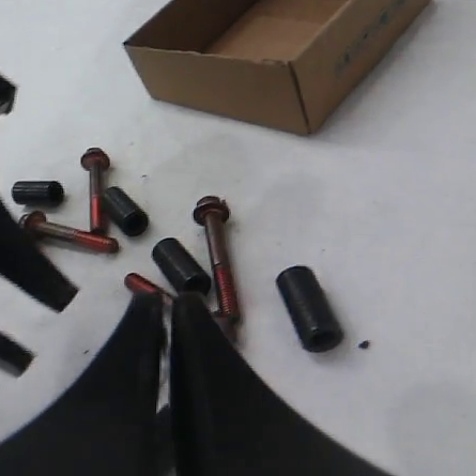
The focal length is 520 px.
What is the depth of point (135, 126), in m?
0.42
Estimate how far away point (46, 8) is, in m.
0.71
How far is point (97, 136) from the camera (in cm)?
43.0
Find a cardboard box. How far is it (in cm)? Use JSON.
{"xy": [288, 70], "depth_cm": 29.4}
